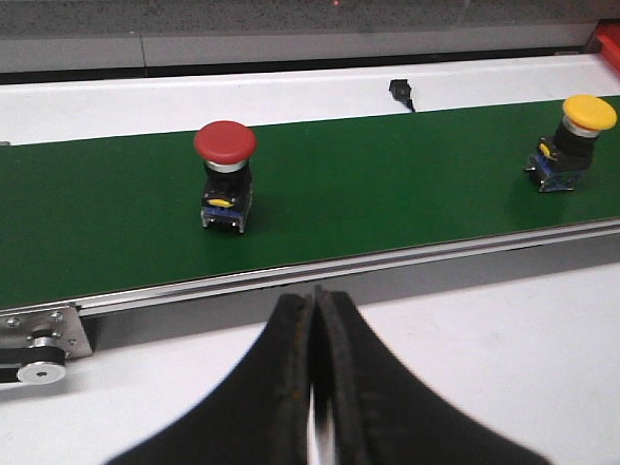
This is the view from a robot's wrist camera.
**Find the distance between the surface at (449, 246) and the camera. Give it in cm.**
38.1cm.

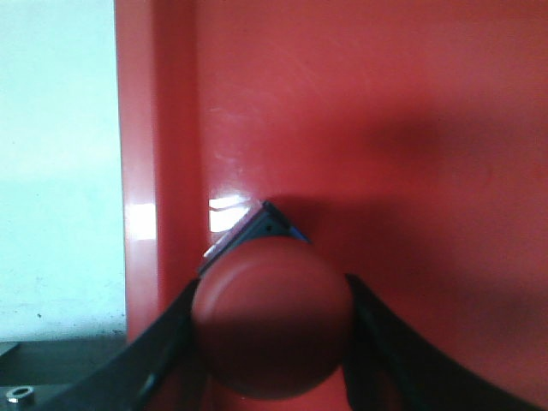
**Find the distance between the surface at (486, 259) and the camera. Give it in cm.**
18.2cm.

